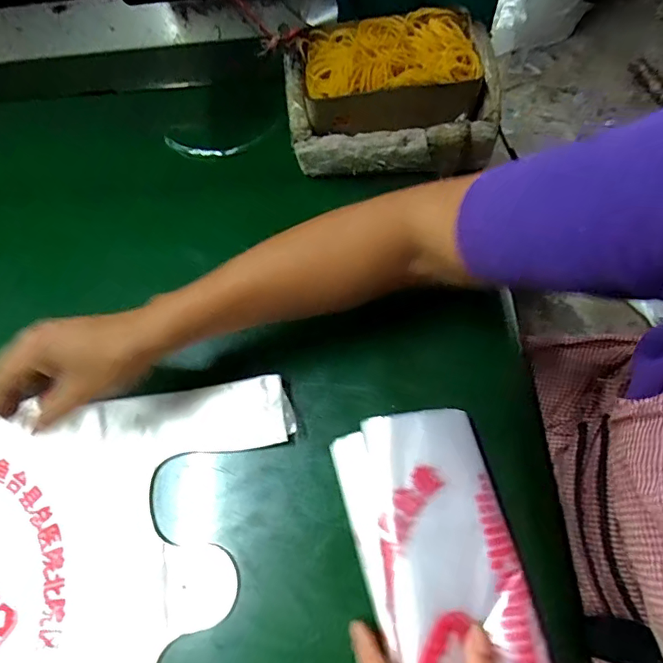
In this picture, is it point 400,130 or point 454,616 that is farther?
point 400,130

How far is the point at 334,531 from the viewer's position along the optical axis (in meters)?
0.377

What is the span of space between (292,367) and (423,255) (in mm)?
153

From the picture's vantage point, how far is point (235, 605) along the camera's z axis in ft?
1.175

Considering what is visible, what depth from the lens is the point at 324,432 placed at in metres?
0.406

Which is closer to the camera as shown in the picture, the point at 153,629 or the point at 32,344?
the point at 32,344

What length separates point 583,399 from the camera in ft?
1.683

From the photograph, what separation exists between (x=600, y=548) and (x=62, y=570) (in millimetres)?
429

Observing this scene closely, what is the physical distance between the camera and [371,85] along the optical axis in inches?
17.71

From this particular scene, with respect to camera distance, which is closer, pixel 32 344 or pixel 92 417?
pixel 32 344

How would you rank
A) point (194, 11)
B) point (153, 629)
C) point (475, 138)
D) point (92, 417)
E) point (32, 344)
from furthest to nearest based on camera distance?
point (194, 11) > point (475, 138) > point (92, 417) > point (153, 629) > point (32, 344)

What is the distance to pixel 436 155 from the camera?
465 mm

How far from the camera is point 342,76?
1.459 ft

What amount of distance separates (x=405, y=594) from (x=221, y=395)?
7.99 inches

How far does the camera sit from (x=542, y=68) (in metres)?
1.422

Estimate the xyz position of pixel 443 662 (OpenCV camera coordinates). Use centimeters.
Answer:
(6.9, 20.6, 31.0)

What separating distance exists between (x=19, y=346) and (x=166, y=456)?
0.143 meters

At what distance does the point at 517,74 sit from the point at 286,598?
1.519 m

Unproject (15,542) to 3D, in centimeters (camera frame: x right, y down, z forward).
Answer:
(-24.5, 16.3, 37.3)

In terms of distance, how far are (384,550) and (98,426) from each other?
9.90 inches

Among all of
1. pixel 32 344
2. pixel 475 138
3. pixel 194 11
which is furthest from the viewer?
pixel 194 11

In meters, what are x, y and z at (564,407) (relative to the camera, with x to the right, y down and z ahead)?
(0.241, 0.078, 0.513)

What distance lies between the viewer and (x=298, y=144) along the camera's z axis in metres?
0.472
